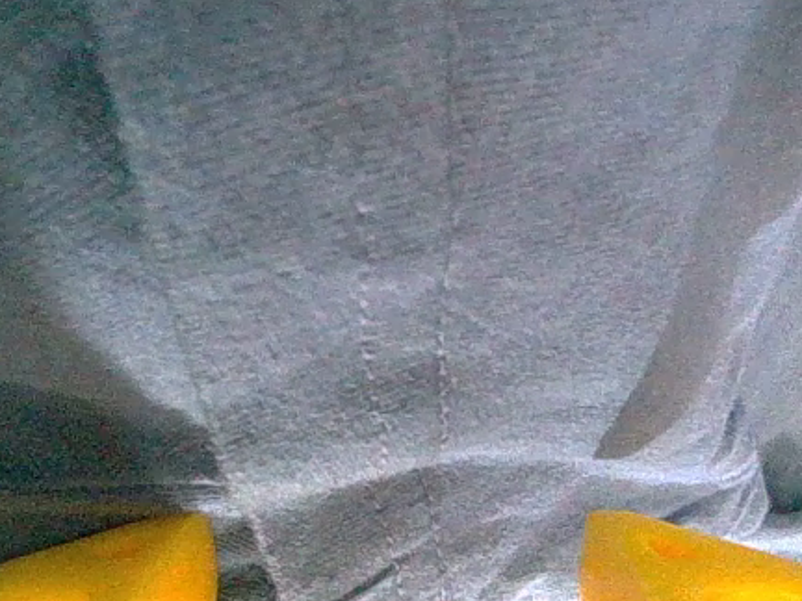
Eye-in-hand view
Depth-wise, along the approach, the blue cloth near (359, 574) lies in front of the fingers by 6 millimetres.
